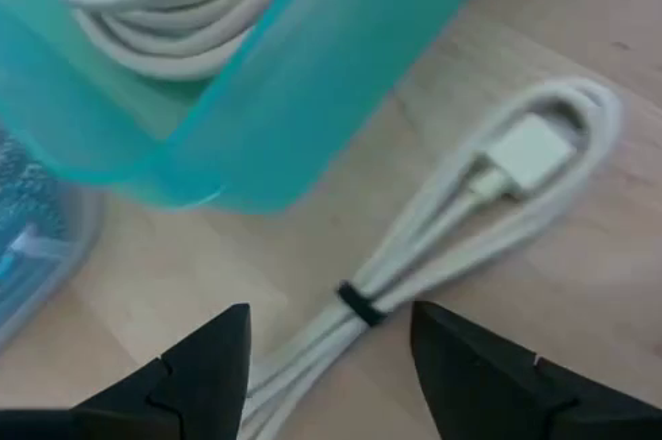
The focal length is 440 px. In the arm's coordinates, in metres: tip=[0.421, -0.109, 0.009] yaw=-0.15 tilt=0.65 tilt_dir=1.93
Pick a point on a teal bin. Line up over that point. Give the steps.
Teal bin: pixel (299, 93)
Spot straight below the gripper: (340, 321)
Offset right in the picture: about 0.001 m
Offset up in the picture: about 0.049 m
Picture right, in the arm's axes = (cos(yaw), sin(yaw)) = (cos(-0.15), sin(-0.15)) = (0.989, -0.149)
Picture up, in the arm's axes = (-sin(yaw), cos(yaw)) = (0.149, 0.989)
Move = offset right * picture right + offset up * picture up = 0.001 * (0.989, -0.149) + 0.049 * (0.149, 0.989) = (0.008, 0.048) m
New position = tip + move = (0.421, -0.109) + (0.008, 0.048) = (0.429, -0.061) m
Length of the move = sqrt(0.008^2 + 0.048^2) = 0.049 m
Lined up to begin with (within 0.02 m)? 0.049 >= 0.02, so no
